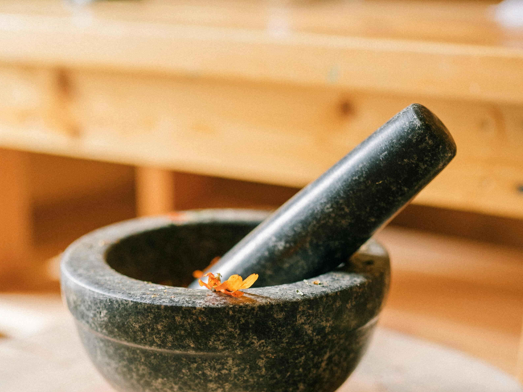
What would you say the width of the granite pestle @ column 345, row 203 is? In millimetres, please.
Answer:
33
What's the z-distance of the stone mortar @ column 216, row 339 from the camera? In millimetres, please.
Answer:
466
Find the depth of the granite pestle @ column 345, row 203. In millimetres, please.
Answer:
497
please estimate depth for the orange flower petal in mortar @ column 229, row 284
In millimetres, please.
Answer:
474
